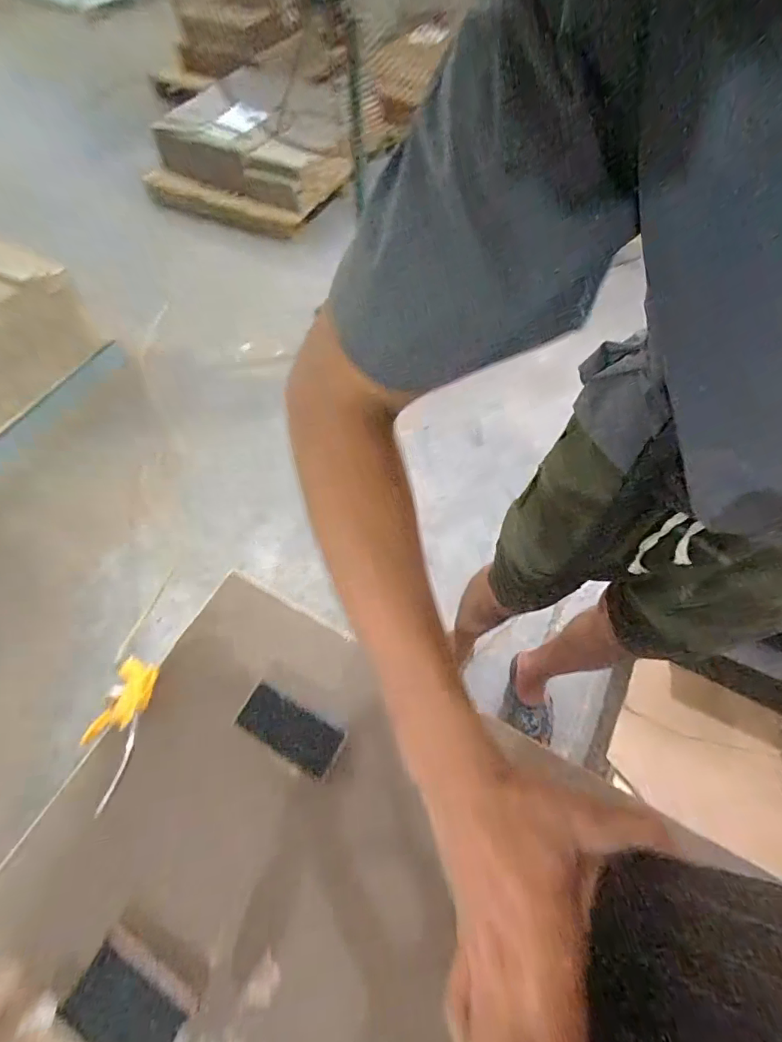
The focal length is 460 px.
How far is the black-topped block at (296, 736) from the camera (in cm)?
46.5
